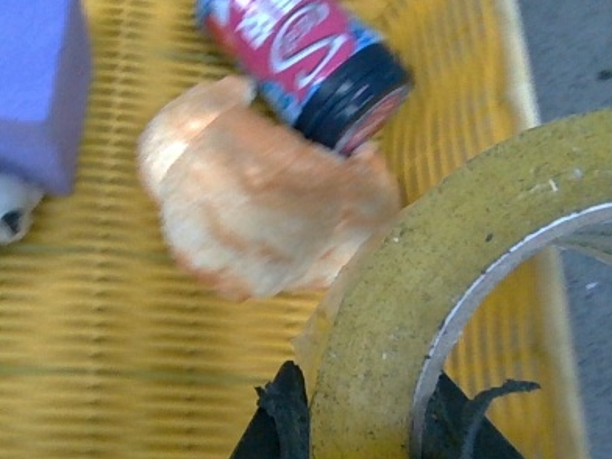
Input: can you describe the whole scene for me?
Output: a dark gripper is at the bottom of the view with a big yellowish ring, which looks like a roll of tape, right in front of it. behind it is a yellow plastic basket holding a crumpled pale orange and white item, a red and blue cylinder with a black end, and a purple block-like thing at the left edge. a grey surface shows outside the basket on the right.
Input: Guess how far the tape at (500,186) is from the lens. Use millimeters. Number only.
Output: 89
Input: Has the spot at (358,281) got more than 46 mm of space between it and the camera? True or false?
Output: true
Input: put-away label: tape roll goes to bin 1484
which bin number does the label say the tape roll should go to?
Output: the label says it goes to bin 1484.
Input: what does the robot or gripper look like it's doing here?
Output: it seems to be holding a yellowish roll of tape over a yellow basket, either picking it up or putting it in.
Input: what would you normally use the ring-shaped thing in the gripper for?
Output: sticking or sealing things
